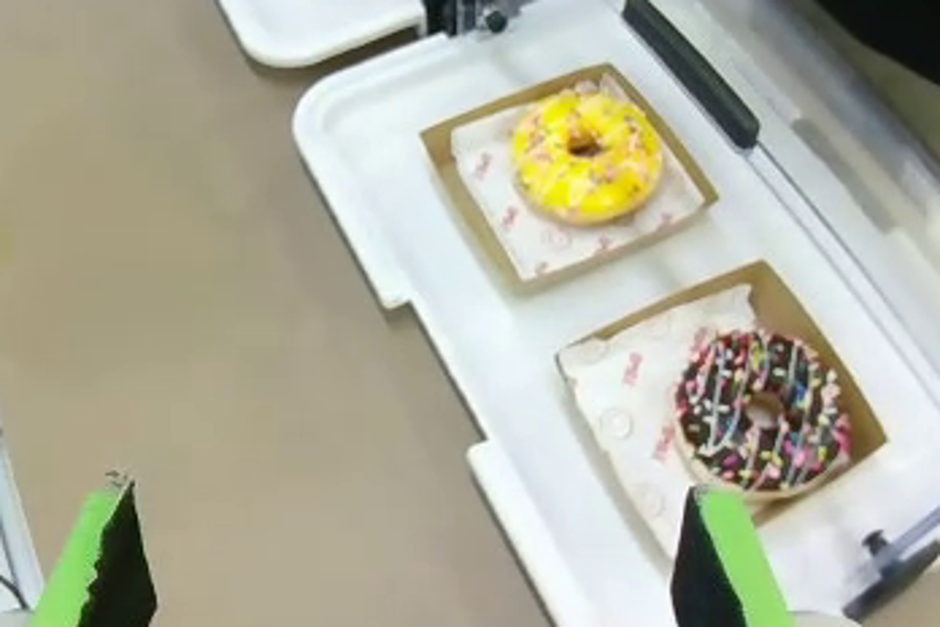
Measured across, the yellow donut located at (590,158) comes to 9 centimeters.
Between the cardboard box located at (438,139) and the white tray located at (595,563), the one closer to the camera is the white tray.
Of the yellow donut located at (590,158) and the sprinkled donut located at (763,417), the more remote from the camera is the yellow donut.
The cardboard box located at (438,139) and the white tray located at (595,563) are 28 centimeters apart.
